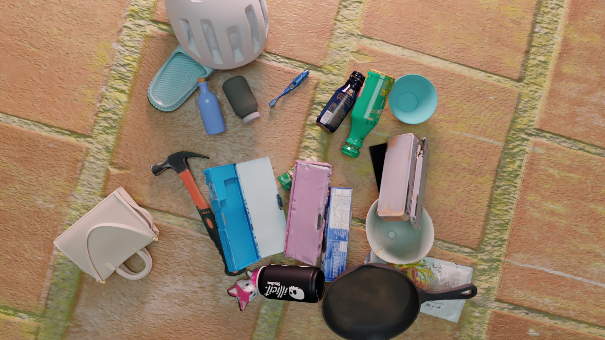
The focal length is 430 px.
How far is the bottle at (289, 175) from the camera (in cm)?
105.2
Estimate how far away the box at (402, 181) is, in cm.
102.7
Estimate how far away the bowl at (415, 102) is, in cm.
106.6
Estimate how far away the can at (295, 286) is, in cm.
100.5
